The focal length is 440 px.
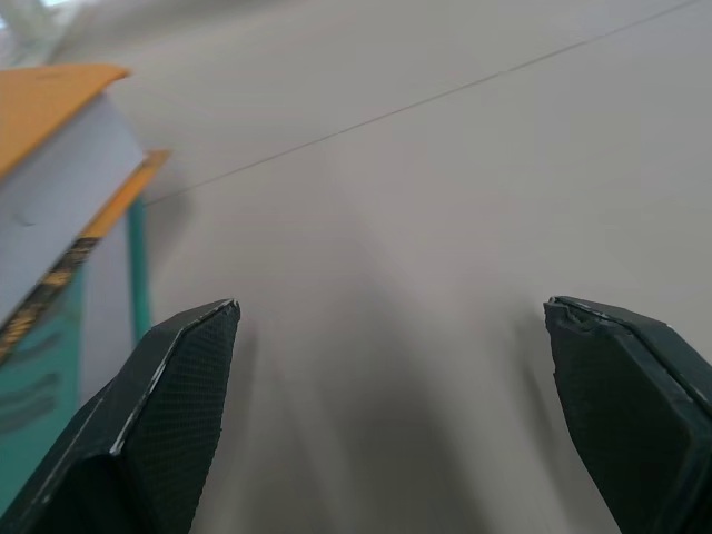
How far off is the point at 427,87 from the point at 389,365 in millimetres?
143

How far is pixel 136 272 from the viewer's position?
155 mm

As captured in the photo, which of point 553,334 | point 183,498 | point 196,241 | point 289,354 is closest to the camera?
point 183,498

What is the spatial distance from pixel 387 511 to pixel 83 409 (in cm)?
6.2

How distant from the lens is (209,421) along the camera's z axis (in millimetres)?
80

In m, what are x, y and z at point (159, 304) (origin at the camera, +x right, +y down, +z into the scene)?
(-0.063, 0.012, 0.143)

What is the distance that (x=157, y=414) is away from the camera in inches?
2.47

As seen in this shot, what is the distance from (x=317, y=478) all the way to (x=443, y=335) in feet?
0.153

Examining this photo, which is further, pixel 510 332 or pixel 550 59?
pixel 550 59

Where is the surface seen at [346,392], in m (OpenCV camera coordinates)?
(-0.001, 0.031, 0.110)

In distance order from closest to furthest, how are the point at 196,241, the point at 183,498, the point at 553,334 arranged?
the point at 183,498 → the point at 553,334 → the point at 196,241

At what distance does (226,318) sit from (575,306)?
0.072 metres

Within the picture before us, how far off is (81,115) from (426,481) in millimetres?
133

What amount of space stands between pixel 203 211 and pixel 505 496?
5.58 inches

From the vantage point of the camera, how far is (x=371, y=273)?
13.3cm

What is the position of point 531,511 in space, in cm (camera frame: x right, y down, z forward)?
(3.6, 4.9, 8.7)

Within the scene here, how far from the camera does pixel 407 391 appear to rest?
0.352 feet

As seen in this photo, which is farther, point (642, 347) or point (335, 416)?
point (335, 416)

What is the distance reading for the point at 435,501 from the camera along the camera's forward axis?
91mm

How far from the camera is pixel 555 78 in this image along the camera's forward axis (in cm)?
18.8

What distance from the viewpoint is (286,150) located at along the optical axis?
7.51 inches

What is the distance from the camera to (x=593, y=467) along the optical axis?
0.250 ft
